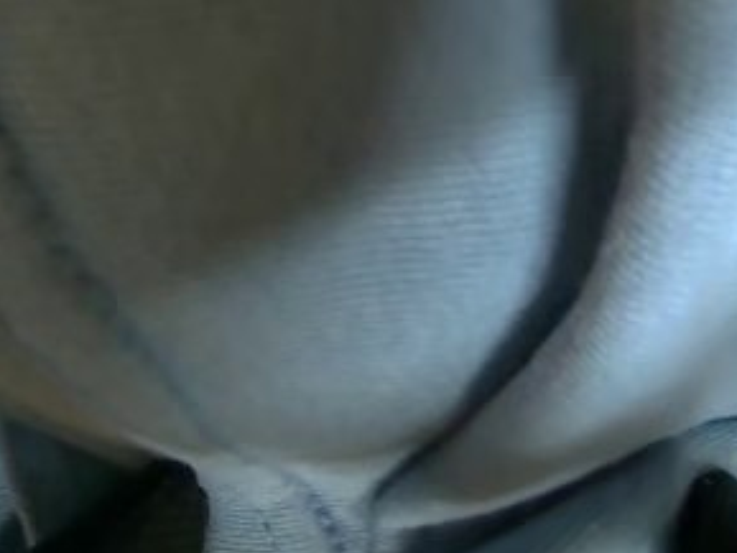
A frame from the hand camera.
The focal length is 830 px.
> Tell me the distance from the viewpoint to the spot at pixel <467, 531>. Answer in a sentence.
The scene depth at the spot at pixel <467, 531> is 0.097 m.
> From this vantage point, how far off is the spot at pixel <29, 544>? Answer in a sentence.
The scene depth at the spot at pixel <29, 544> is 0.095 m.
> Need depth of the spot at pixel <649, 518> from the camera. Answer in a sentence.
Along the camera's viewing axis, the spot at pixel <649, 518> is 0.094 m out.
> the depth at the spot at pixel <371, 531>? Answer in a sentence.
The image puts the spot at pixel <371, 531> at a depth of 0.097 m.
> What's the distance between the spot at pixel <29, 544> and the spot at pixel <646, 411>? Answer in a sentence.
The straight-line distance between the spot at pixel <29, 544> and the spot at pixel <646, 411> is 0.067 m.
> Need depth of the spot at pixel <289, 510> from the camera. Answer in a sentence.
The range from the camera to the spot at pixel <289, 510> is 0.098 m.
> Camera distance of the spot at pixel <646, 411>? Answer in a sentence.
The spot at pixel <646, 411> sits 0.085 m from the camera.
